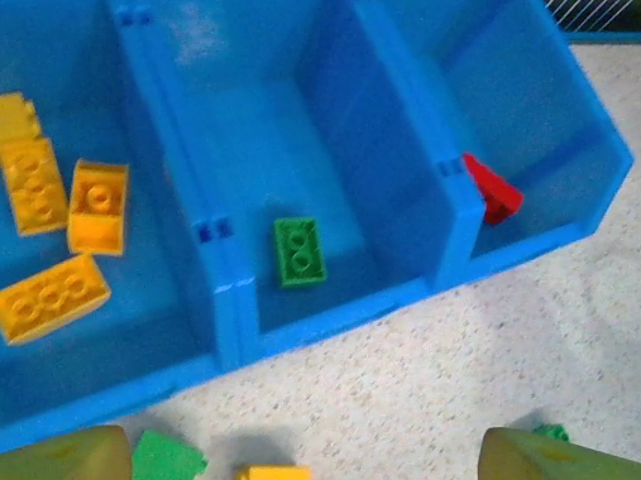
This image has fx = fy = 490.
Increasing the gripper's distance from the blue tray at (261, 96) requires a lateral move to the right.
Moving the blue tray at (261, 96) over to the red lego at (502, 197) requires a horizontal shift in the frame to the right.
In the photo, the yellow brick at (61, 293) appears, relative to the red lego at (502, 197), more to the left.
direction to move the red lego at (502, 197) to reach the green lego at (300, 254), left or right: left
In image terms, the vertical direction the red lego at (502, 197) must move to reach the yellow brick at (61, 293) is down.
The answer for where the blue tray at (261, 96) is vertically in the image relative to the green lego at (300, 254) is up.
